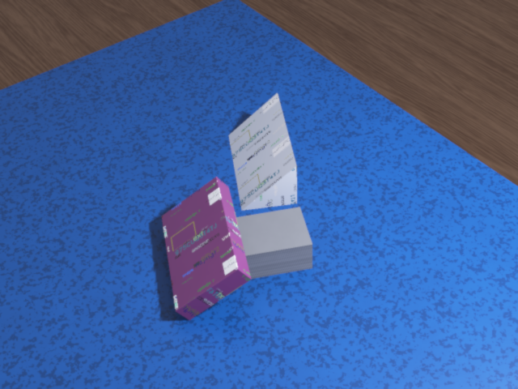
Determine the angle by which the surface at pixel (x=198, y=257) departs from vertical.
around 55 degrees

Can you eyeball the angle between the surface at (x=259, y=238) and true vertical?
around 90 degrees

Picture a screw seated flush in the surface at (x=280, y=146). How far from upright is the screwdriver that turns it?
around 42 degrees

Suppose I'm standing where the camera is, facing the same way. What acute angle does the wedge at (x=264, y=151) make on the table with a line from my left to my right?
around 82 degrees

